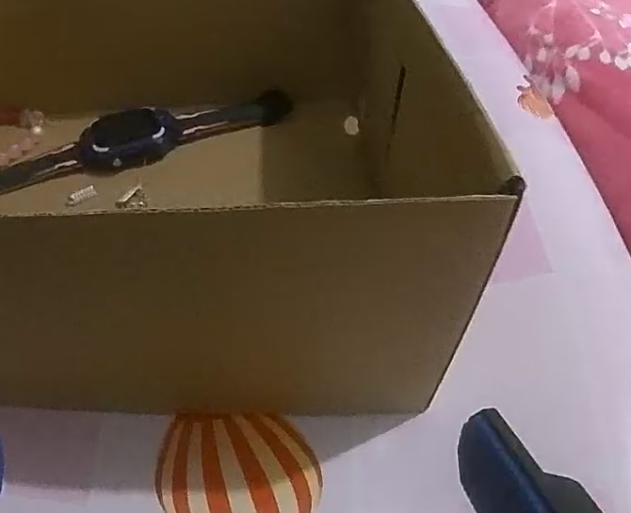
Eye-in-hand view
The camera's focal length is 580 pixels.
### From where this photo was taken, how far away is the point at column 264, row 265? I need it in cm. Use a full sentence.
The point at column 264, row 265 lies at roughly 14.6 cm from the camera.

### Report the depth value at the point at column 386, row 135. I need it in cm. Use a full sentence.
The image puts the point at column 386, row 135 at a depth of 26.6 cm.

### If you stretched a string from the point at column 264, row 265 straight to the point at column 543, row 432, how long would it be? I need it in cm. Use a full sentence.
The vector from the point at column 264, row 265 to the point at column 543, row 432 has a length of 13.5 cm.

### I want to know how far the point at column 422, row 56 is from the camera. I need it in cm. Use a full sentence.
Seen from the camera, the point at column 422, row 56 lies at a depth of 20.2 cm.

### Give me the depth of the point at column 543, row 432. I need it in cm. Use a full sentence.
From the lens, the point at column 543, row 432 is about 20.5 cm away.

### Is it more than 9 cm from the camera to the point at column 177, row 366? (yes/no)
Yes

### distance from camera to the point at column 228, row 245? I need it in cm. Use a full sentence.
The camera sees the point at column 228, row 245 at a depth of 13.9 cm.

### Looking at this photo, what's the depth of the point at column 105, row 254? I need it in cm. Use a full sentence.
The range from the camera to the point at column 105, row 254 is 13.8 cm.

